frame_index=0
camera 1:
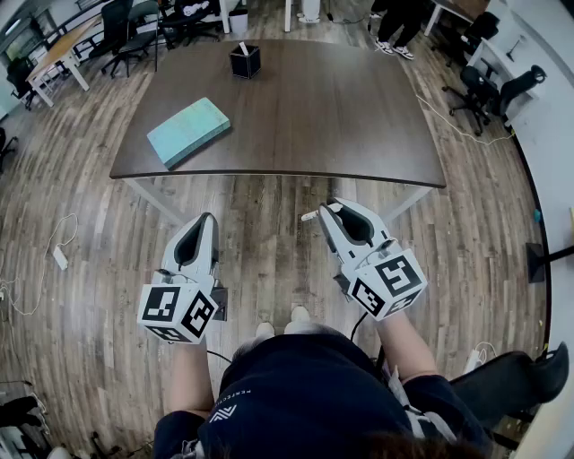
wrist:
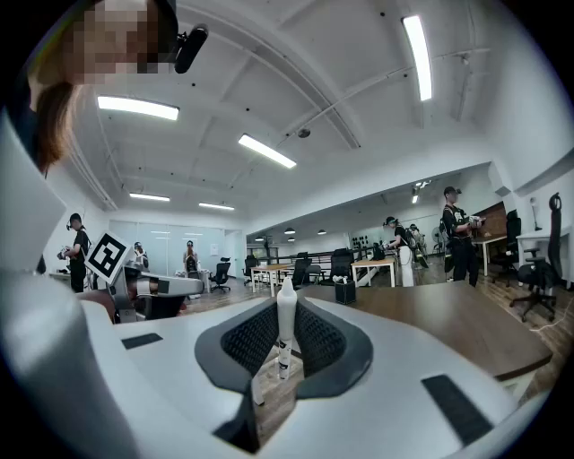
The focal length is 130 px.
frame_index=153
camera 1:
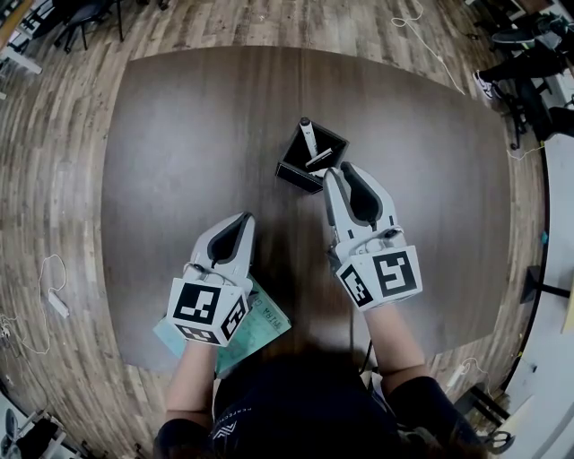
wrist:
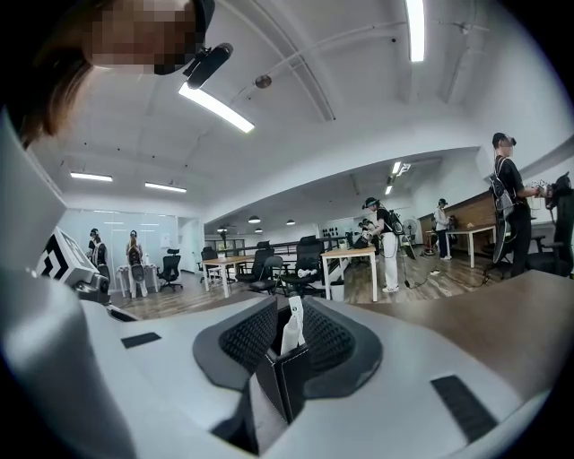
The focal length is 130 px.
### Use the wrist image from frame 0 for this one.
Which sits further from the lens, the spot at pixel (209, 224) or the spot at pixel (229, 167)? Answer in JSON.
{"result": "spot at pixel (209, 224)"}

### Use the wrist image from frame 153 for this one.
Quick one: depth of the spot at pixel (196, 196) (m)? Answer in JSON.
{"result_m": 4.6}

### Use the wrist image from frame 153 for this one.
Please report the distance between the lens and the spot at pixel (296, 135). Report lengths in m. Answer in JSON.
{"result_m": 2.7}

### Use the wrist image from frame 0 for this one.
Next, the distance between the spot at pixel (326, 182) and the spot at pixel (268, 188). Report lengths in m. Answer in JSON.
{"result_m": 2.5}

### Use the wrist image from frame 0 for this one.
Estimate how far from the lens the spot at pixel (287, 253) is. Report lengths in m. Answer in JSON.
{"result_m": 5.4}

